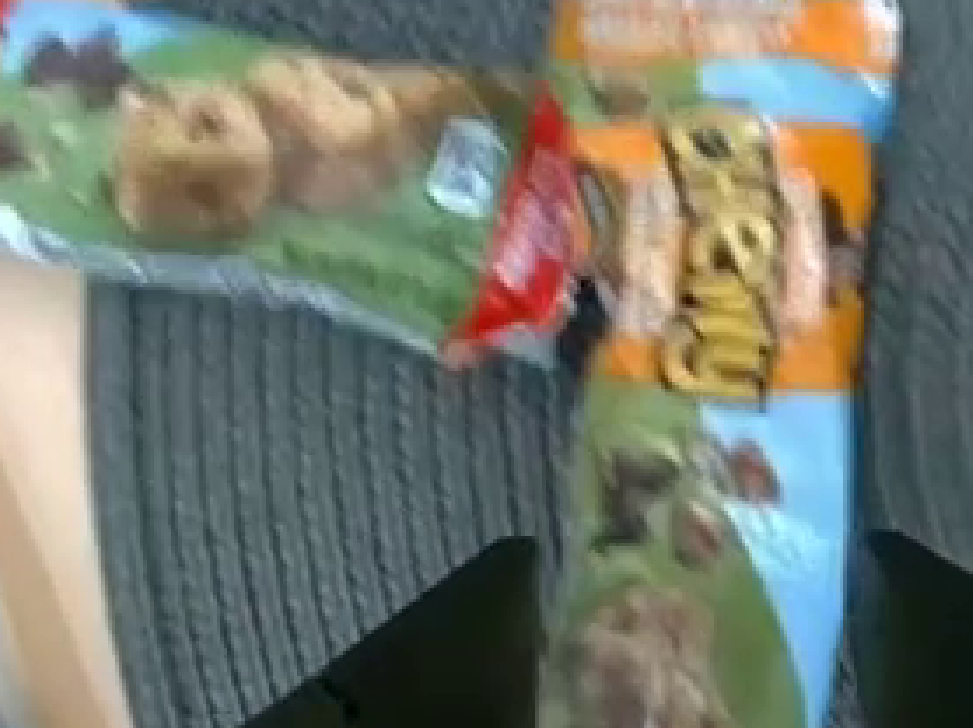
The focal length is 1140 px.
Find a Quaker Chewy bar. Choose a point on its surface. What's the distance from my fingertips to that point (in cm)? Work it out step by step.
Where the fingertips would meet: pixel (704, 589), depth: about 11.0 cm
Quaker Chewy bar: pixel (719, 78), depth: about 13.1 cm
Forward = object depth - fingertip depth = 13.1 - 11.0 = 2.1 cm
Right of the fingertips: about 0.4 cm
Down from the fingertips: about -5.5 cm
Total distance = sqrt(forward^2 + right^2 + down^2) = sqrt(2.1^2 + 0.4^2 + (-5.5)^2) = 5.9 cm
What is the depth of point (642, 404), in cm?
12.9
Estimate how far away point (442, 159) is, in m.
0.136
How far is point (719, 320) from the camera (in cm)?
12.7
